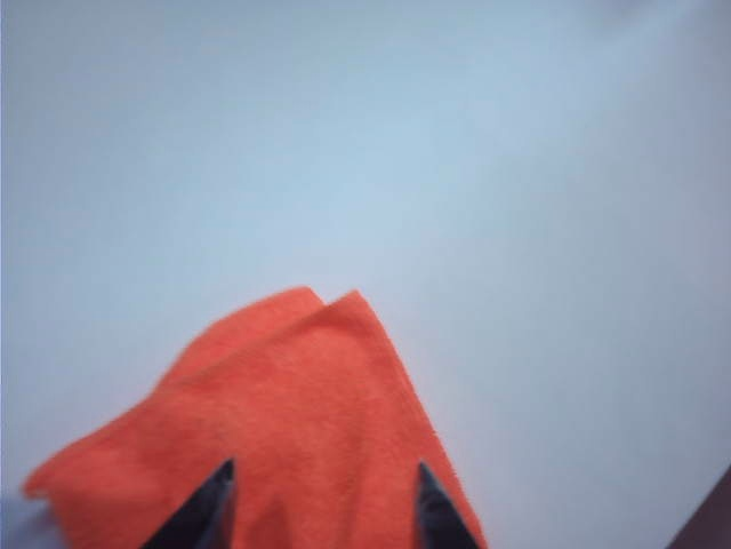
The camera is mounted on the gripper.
Can you tell how far the orange cloth @ (287,424) is from the camera? Answer: 20.3 centimetres
Does the gap between the lens and the surface at (331,530) exceed 40 centimetres? Answer yes or no. Answer: no
What's the z-distance of the surface at (690,297) from the camera? Answer: 31.2 centimetres
Which one's nearer, the surface at (531,297) or the surface at (197,435)? Answer: the surface at (197,435)
